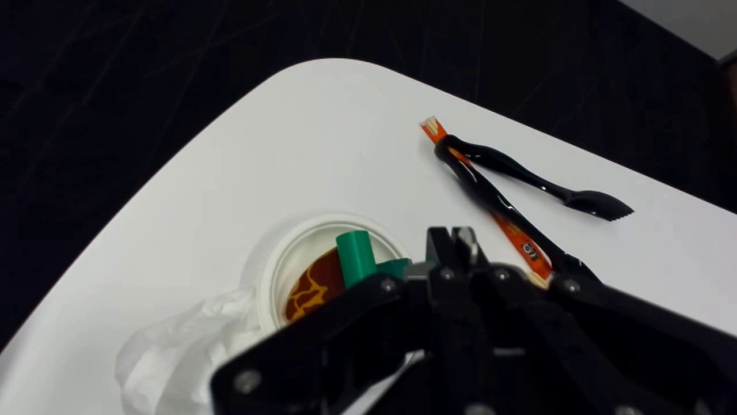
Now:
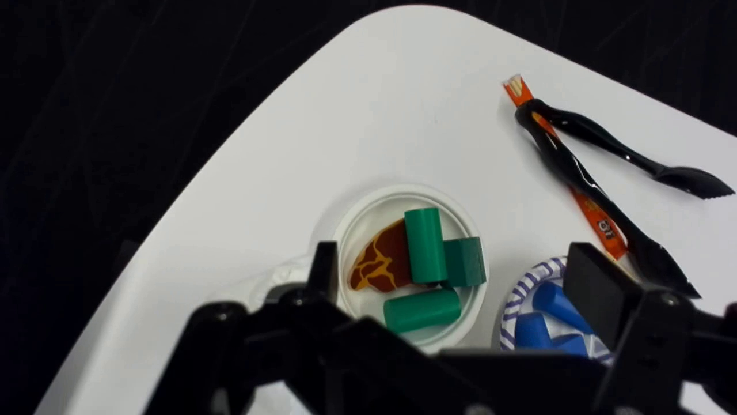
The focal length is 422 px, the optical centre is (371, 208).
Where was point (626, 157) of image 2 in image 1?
[541, 187]
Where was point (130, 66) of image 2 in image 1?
[56, 146]
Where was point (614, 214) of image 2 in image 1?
[534, 234]
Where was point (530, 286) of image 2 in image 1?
hidden
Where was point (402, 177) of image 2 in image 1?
[333, 209]
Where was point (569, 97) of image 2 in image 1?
[480, 136]
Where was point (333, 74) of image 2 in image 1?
[259, 117]
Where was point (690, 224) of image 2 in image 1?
[604, 243]
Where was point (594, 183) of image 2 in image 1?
[510, 205]
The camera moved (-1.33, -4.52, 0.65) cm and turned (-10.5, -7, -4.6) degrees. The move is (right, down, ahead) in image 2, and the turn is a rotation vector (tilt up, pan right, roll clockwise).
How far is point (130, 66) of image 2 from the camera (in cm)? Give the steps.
Match in image 1: (56, 146)
Lens distortion: small
With the camera's turn undone = (56, 146) rotated by (10.5, 7, 4.6) degrees = (126, 49)
Shift in y = 49 - 66 = -17 px
Pixels from centre = 49 - 208 = -159 px
Depth = (focal length × move down - pixels from centre × move ahead) / shift = (422 × (-4.52) - (-159) × 0.65) / (-17) = (-1907.44 - (-103.35)) / (-17) = -1804.09 / (-17) = 106.1 cm
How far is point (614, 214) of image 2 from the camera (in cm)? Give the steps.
Match in image 1: (534, 234)
Lens distortion: small
With the camera's turn undone = (534, 234) rotated by (10.5, 7, 4.6) degrees = (597, 172)
Shift in y = 172 - 214 = -42 px
Pixels from centre = 172 - 208 = -36 px
Depth = (focal length × move down - pixels from centre × move ahead) / shift = (422 × (-4.52) - (-36) × 0.65) / (-42) = (-1907.44 - (-23.4)) / (-42) = -1884.04 / (-42) = 44.9 cm
